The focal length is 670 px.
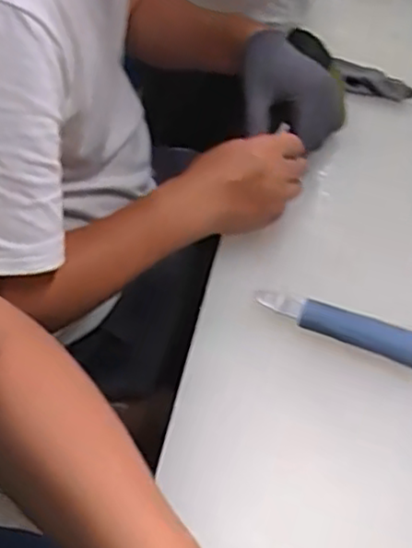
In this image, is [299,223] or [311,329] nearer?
[311,329]

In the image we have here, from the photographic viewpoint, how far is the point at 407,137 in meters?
0.90

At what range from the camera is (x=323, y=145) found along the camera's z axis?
0.79m

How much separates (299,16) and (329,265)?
0.52m

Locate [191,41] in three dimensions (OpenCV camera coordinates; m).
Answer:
(-0.018, -0.288, 0.829)

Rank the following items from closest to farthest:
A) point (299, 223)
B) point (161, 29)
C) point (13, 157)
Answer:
point (13, 157) → point (299, 223) → point (161, 29)

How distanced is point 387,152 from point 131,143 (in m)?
0.33

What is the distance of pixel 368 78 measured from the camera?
36.09 inches

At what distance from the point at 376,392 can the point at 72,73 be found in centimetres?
34.1

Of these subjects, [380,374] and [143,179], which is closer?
[380,374]

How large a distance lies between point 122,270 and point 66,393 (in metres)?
0.18

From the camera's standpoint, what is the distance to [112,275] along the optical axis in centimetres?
56.2

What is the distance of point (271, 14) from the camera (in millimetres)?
959

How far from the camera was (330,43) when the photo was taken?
997 millimetres

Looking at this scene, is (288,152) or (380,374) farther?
(288,152)

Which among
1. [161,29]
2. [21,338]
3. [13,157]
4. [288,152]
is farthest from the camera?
[161,29]

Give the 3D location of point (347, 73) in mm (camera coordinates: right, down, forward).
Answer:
(193, -276, 923)

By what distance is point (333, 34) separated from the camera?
1003mm

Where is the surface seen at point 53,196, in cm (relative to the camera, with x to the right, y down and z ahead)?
(-11.5, -5.9, 50.4)

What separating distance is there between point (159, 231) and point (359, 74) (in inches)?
19.12

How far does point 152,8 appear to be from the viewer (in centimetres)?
87.3

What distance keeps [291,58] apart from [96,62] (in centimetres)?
26.7

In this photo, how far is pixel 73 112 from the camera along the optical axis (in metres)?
0.54
